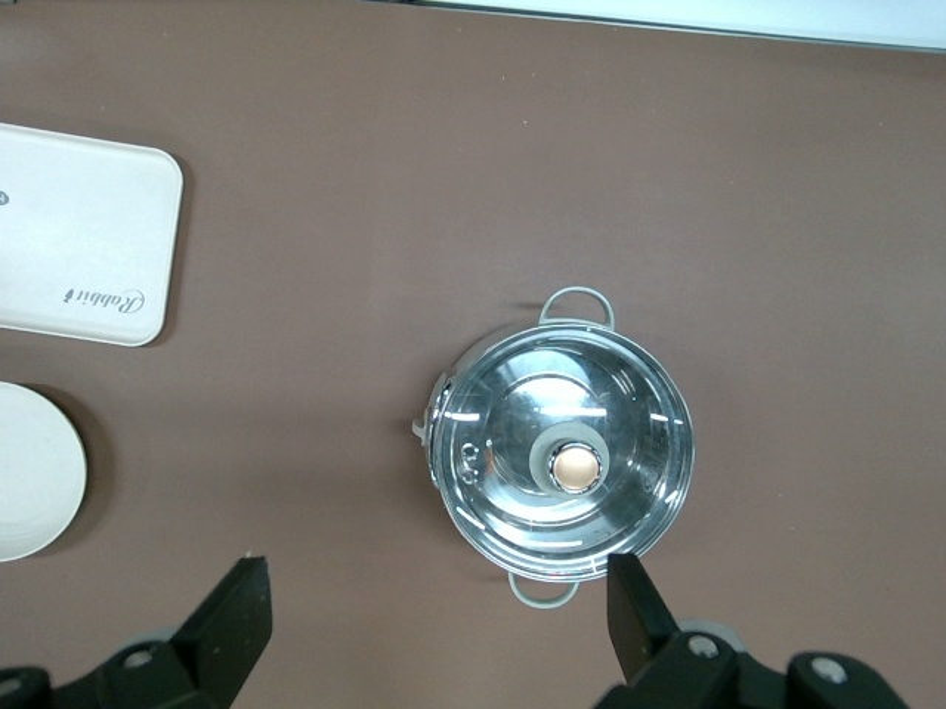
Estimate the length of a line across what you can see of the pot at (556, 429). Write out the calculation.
True size ≈ 24.1 cm
Edge pixels: (452, 517), (668, 378)
Apparent size = √((668 − 452)² + (517 − 378)²) = 257 px
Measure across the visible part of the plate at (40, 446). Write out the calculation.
True size ≈ 16.6 cm
Edge pixels: (43, 398), (43, 547)
Apparent size = 547 − 398 = 149 px
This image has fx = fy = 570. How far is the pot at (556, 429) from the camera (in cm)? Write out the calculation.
Depth = focal length × true size ÷ apparent size = 570 × 24.1 ÷ 257 = 53.5 cm
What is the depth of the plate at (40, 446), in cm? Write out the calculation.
Depth = focal length × true size ÷ apparent size = 570 × 16.6 ÷ 149 = 63.5 cm
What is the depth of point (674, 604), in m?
0.67
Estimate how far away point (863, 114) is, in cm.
65.8
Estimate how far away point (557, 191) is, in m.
0.65
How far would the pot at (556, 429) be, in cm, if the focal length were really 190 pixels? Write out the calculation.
Depth = focal length × true size ÷ apparent size = 190 × 24.1 ÷ 257 = 17.8 cm
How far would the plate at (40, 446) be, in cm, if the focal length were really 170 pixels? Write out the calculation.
Depth = focal length × true size ÷ apparent size = 170 × 16.6 ÷ 149 = 18.9 cm
